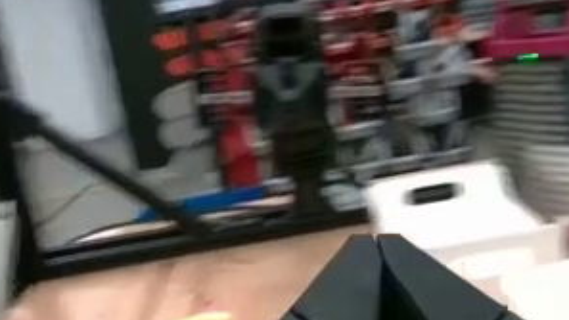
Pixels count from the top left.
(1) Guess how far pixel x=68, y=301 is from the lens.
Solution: 28 inches
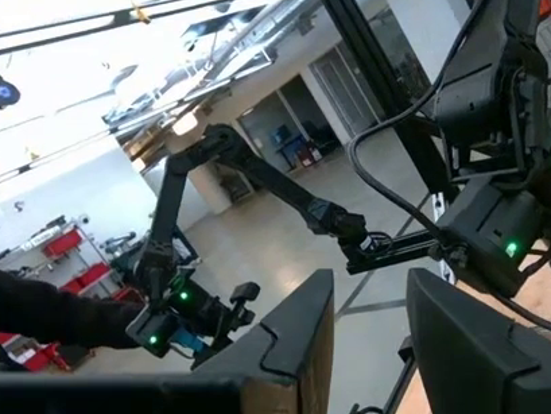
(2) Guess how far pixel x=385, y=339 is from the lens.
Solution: 96 inches
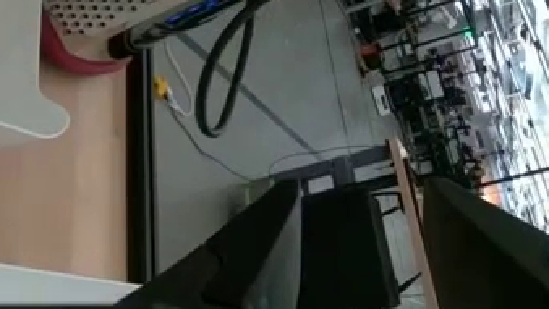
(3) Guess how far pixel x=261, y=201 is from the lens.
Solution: 4 inches
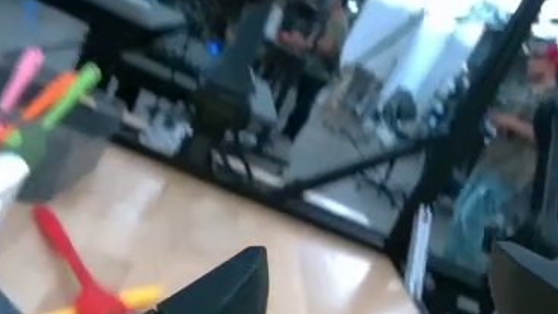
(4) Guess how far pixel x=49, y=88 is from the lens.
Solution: 25 inches
